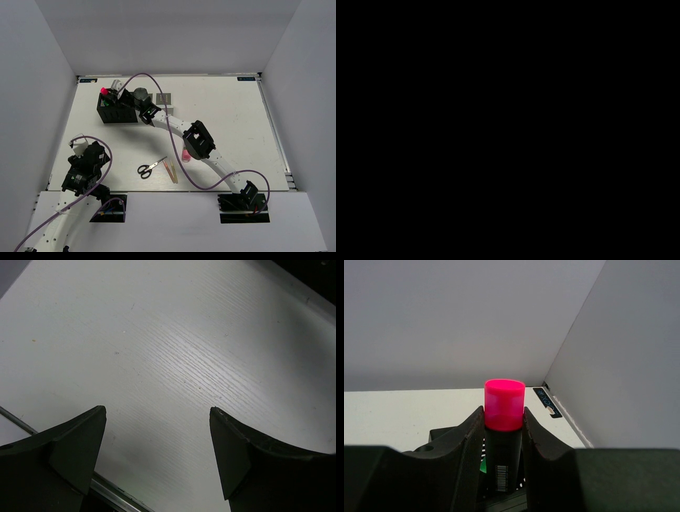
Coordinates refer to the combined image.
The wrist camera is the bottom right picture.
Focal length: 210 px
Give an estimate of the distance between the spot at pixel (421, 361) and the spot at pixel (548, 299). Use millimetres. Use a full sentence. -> The estimated distance from the spot at pixel (548, 299) to the spot at pixel (421, 361) is 302 millimetres.
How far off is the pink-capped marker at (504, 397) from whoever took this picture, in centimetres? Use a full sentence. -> Seen from the camera, the pink-capped marker at (504, 397) lies at a depth of 12.4 centimetres.
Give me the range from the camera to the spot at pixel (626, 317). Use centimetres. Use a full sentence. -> The spot at pixel (626, 317) has a depth from the camera of 40.7 centimetres.
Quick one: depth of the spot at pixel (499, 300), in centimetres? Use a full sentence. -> The spot at pixel (499, 300) has a depth from the camera of 40.5 centimetres.
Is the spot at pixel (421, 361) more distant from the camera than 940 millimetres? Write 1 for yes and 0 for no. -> 0
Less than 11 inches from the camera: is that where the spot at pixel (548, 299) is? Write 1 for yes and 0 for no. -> 0
